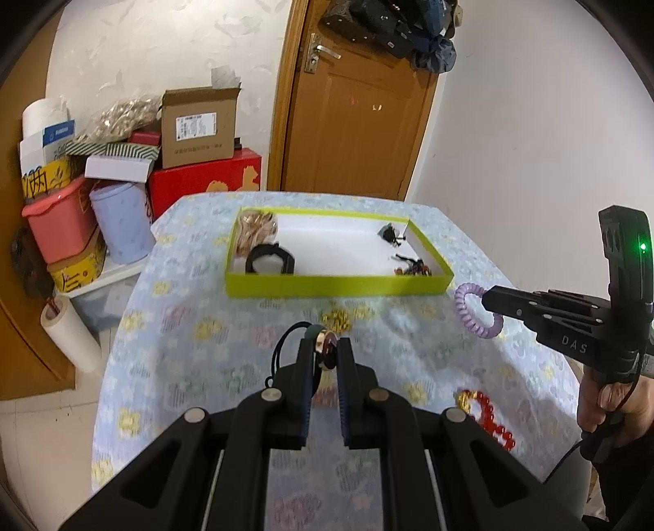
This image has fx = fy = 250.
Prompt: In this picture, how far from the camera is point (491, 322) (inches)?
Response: approx. 11.2 inches

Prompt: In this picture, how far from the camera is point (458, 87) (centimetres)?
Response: approx. 97.0 centimetres

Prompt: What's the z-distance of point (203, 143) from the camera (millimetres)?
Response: approx. 641 millimetres

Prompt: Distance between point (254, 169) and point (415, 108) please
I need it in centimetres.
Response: approx. 99.4 centimetres

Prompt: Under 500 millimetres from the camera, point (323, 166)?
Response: no

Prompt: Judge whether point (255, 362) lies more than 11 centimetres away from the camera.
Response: yes

